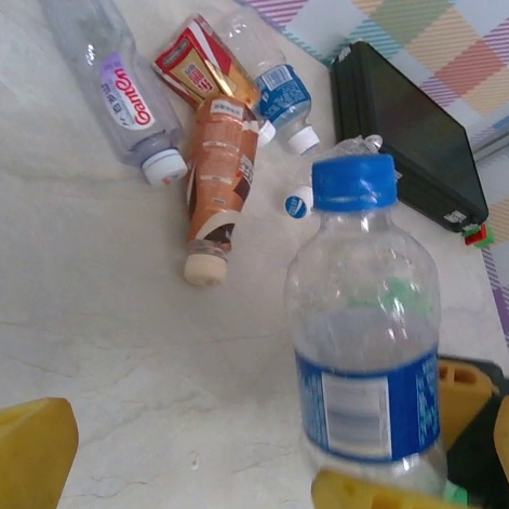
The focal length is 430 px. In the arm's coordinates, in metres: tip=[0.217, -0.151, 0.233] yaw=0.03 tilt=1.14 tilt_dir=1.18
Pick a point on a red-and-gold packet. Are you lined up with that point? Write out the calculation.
Red-and-gold packet: pixel (196, 65)
Going straight down, the gripper lands at: (26, 471)
Error right in the image: about 0.037 m
Error up in the image: about 0.325 m
Image right, in the arm's axes = (cos(yaw), sin(yaw)) = (cos(0.03), sin(0.03)) = (1.000, 0.030)
Image up, in the arm's axes = (-sin(yaw), cos(yaw)) = (-0.030, 1.000)
Move = error right * image right + error up * image up = 0.037 * (1.000, 0.030) + 0.325 * (-0.030, 1.000) = (0.027, 0.326) m
New position = tip + move = (0.217, -0.151) + (0.027, 0.326) = (0.244, 0.175) m
Length of the move = sqrt(0.027^2 + 0.326^2) = 0.327 m
Lined up (within 0.02 m)? 0.327 >= 0.02, so no
